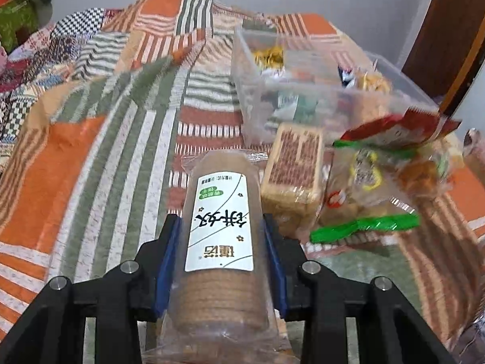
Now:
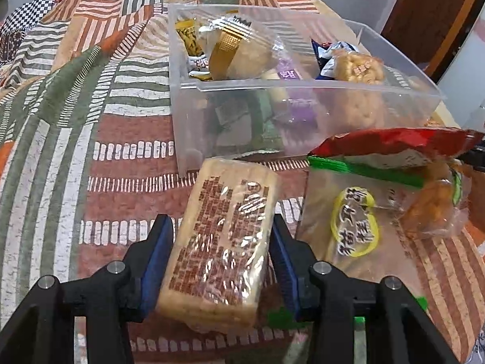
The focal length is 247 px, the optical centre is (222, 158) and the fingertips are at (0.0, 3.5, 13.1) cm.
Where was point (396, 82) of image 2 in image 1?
[400, 95]
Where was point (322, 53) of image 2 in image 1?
[345, 77]
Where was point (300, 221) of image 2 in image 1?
[329, 177]
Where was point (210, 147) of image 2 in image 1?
[270, 128]
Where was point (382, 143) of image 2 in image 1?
[382, 125]
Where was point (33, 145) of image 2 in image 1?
[126, 117]
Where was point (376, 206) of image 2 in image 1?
[379, 163]
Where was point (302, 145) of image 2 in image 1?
[329, 137]
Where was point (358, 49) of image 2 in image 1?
[372, 72]
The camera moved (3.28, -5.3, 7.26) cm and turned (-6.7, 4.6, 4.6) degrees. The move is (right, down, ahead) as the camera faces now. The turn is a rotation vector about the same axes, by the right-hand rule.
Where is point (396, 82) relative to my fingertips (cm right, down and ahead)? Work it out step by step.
In image 1: (400, 95)
Lens distortion: too large to triangulate
Depth ≈ 21.9 cm
Right of the camera ≈ 19.8 cm
Down from the camera ≈ -8.6 cm
Offset = (right, down, depth) − fingertips = (19.8, -8.6, 21.9) − (0.0, 3.5, 13.1) = (19.8, -12.1, 8.8) cm
Between the fingers? no
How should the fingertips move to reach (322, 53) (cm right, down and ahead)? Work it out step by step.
In image 1: (345, 77)
Lens distortion: too large to triangulate
Depth ≈ 24.7 cm
Right of the camera ≈ 11.4 cm
Down from the camera ≈ -11.9 cm
Offset = (right, down, depth) − fingertips = (11.4, -11.9, 24.7) − (0.0, 3.5, 13.1) = (11.4, -15.4, 11.6) cm
Between the fingers? no
